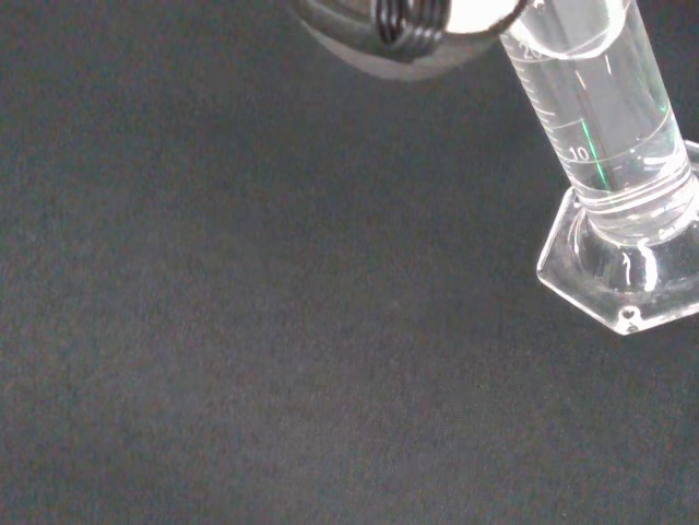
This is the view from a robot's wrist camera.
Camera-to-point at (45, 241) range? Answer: 275 millimetres
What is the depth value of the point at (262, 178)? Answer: 264 millimetres
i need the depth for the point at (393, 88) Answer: 256 millimetres
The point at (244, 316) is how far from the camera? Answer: 269 millimetres
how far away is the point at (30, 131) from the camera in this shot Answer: 272 millimetres
